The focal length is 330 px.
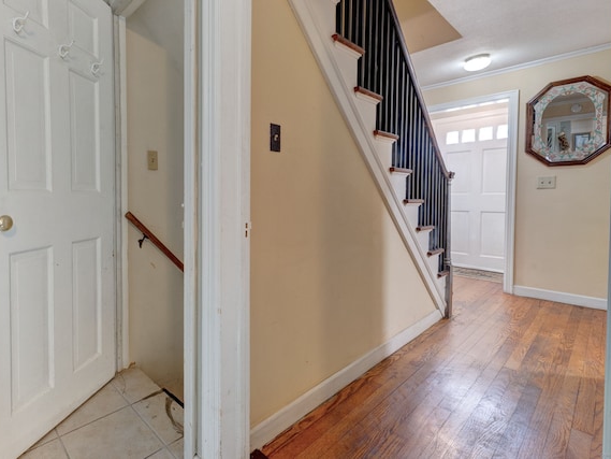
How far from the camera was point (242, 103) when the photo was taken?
1.03 metres

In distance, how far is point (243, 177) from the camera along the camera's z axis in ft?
3.41

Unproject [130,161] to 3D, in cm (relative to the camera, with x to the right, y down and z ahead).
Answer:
(-93, -36, 177)

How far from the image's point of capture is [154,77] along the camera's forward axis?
174 cm

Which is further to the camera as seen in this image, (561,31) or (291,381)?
(561,31)

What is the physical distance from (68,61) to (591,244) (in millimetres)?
3836

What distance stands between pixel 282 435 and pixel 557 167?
320cm

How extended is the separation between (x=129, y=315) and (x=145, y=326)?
0.11 meters

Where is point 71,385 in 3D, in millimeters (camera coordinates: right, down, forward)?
(-1009, 672, 1442)

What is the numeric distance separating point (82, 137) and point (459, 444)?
6.65 ft

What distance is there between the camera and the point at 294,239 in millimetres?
1323

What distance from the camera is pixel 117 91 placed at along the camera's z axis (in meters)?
1.70

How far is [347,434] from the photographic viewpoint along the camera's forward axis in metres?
1.30

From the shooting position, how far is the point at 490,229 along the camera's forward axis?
14.1 ft

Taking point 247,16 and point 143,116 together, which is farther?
point 143,116

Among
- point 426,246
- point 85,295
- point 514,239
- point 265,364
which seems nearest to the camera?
point 265,364

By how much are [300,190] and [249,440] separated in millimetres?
920

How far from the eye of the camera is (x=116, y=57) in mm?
1690

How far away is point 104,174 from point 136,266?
0.51 m

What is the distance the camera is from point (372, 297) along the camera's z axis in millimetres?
1792

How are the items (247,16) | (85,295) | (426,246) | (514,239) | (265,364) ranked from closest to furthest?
(247,16), (265,364), (85,295), (426,246), (514,239)

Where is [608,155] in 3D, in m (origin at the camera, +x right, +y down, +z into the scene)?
(2.52, -0.62, 2.67)

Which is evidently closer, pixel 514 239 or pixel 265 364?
pixel 265 364
